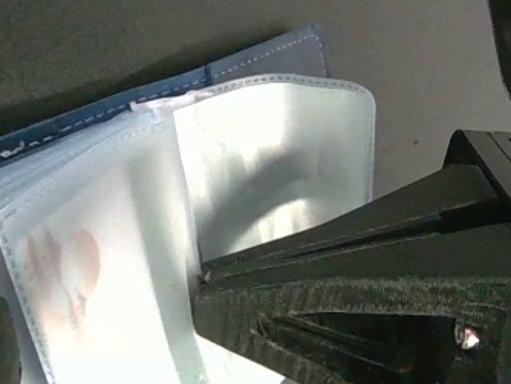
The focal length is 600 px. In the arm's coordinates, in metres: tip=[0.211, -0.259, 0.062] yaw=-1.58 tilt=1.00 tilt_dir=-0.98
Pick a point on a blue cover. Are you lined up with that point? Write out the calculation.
Blue cover: at (296, 52)
Going straight down, the gripper lands at: (108, 304)
Gap right in the image ~ 0.081 m
Gap up in the image ~ 0.064 m
Image right, in the arm's axes = (cos(yaw), sin(yaw)) = (cos(-1.58), sin(-1.58)) = (-0.009, -1.000)
Image up, in the arm's axes = (-sin(yaw), cos(yaw)) = (1.000, -0.009)
Move = gap right * image right + gap up * image up = 0.081 * (-0.009, -1.000) + 0.064 * (1.000, -0.009) = (0.063, -0.082) m
Target = tip + move = (0.211, -0.259) + (0.063, -0.082) = (0.274, -0.341) m
Distance to move = sqrt(0.063**2 + (-0.082)**2) = 0.103 m
Lined up (within 0.02 m)? 0.103 >= 0.02, so no
